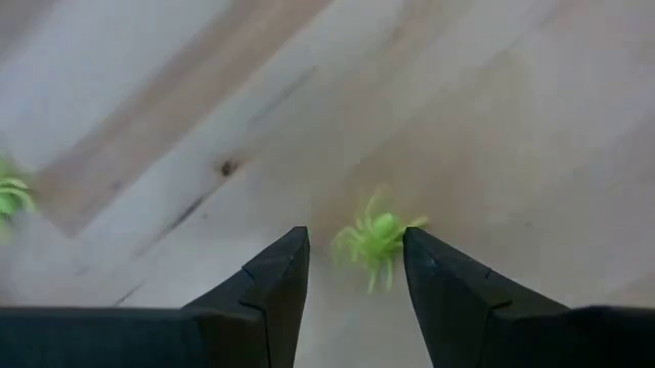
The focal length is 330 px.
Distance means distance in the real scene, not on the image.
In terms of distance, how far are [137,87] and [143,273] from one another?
0.07 m

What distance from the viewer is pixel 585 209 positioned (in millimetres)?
106

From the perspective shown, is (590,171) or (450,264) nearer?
(450,264)

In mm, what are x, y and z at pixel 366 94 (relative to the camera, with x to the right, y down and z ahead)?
(11, -28, 102)

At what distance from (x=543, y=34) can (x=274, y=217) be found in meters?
0.10

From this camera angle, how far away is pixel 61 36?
0.338 ft

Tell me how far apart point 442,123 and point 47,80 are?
127mm

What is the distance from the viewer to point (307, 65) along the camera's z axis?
0.330 ft

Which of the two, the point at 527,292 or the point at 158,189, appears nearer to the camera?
the point at 527,292

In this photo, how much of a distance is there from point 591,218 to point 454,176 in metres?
0.05

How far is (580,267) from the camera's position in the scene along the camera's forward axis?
0.361ft

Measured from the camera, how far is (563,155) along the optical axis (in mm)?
102

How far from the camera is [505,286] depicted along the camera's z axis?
67mm

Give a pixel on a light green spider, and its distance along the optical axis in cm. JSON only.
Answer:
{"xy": [378, 243], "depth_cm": 11.2}

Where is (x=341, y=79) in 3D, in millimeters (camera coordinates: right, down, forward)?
(4, -33, 101)

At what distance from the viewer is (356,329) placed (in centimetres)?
12.0

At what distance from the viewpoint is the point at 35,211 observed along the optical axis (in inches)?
4.61
